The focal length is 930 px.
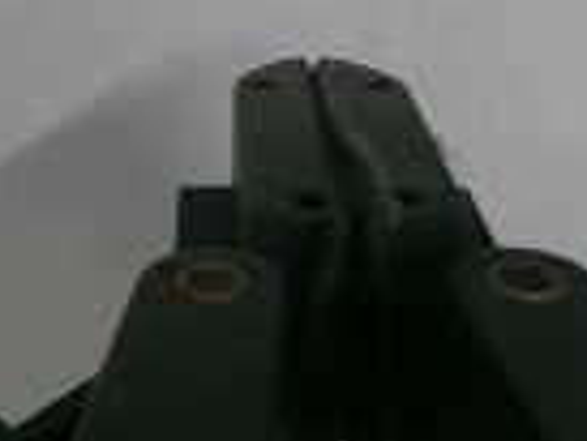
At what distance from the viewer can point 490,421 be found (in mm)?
70

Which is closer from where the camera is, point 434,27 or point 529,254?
point 529,254

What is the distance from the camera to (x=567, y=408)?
0.063 meters

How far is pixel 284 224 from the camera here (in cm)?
8.2

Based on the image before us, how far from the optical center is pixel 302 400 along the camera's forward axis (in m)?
0.085

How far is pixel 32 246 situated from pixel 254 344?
1.99 inches

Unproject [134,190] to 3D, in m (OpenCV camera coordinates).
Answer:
(-0.020, -0.004, 0.116)

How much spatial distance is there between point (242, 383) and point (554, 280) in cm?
2.9

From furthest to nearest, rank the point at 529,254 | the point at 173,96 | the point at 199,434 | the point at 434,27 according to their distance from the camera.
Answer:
the point at 434,27 → the point at 173,96 → the point at 529,254 → the point at 199,434

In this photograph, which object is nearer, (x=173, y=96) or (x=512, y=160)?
(x=173, y=96)

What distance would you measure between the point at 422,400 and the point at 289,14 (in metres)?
0.065

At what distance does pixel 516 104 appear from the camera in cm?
14.6

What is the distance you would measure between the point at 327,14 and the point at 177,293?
0.233ft

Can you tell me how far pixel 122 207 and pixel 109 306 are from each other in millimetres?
12

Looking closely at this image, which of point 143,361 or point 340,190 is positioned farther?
point 340,190

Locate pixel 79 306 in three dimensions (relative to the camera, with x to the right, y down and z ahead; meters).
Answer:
(-0.026, 0.010, 0.111)

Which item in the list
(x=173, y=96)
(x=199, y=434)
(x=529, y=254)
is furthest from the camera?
(x=173, y=96)

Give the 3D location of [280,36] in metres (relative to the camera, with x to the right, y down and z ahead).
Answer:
(-0.002, -0.026, 0.129)

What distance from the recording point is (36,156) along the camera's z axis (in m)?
0.111

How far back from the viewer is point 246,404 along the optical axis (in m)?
0.062

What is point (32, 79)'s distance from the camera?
11.3cm

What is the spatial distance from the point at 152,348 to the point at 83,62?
0.195 feet

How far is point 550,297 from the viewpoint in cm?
7.5
